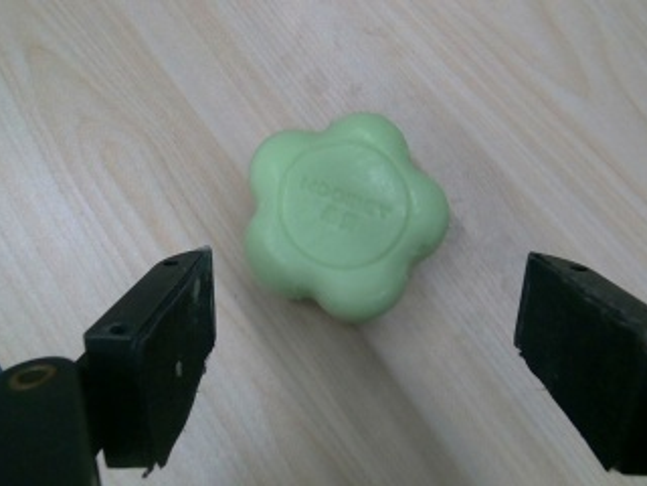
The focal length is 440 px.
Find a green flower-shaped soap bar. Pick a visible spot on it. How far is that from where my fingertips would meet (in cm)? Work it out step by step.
Where the fingertips would meet: pixel (357, 268), depth ≈ 11.2 cm
Green flower-shaped soap bar: pixel (350, 217), depth ≈ 12.8 cm
Ahead = object depth − fingertip depth = 12.8 − 11.2 = 1.6 cm
Right of the fingertips ≈ -0.1 cm
Down from the fingertips ≈ -1.4 cm
Straight-line distance = √(ahead² + right² + down²) = √(1.6² + (-0.1)² + (-1.4)²) = 2.1 cm
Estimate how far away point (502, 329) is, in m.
0.161
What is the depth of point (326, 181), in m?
0.129
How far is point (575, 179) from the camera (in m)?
0.170
